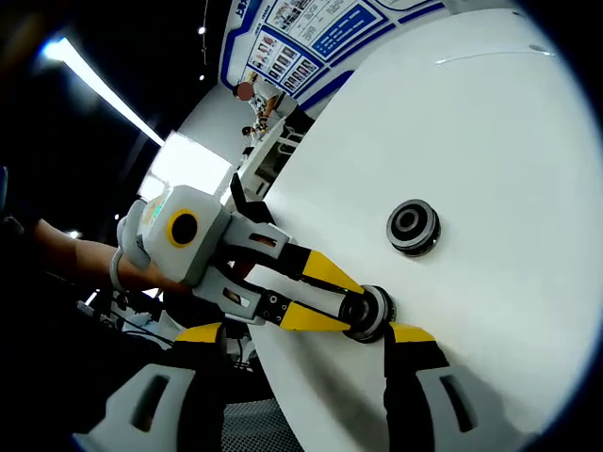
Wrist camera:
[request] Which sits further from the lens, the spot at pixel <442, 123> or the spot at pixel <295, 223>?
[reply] The spot at pixel <295, 223>.
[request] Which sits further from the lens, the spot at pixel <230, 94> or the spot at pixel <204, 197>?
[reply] The spot at pixel <230, 94>.
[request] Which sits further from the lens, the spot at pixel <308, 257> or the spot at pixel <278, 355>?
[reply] The spot at pixel <278, 355>.
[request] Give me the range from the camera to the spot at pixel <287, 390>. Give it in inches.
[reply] 6.2 in.
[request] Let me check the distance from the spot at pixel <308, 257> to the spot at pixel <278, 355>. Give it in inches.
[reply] 5.5 in.
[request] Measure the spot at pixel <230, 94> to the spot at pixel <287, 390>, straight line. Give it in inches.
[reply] 184.2 in.
